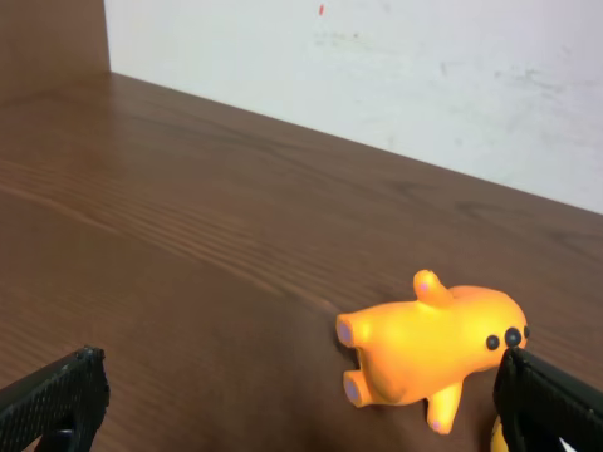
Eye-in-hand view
How far into the scene is the point at [451, 148], counting from the camera? 584 mm.
How far is the point at [583, 345] from me, looking through this camera? 354 mm.
In this picture, how far from the camera is the point at [289, 75]? 605 mm.
How far does the point at [484, 354] lie from the point of view of this shot? 261 mm.
In terms of depth, which comes first from the camera: the point at [192, 92] or the point at [304, 155]? The point at [304, 155].
Compute the depth of the point at [341, 249] in camera coordinates. 405 mm.
In three-dimensional space, how far apart are the point at [341, 249] and the point at [192, 92]? 421 mm.
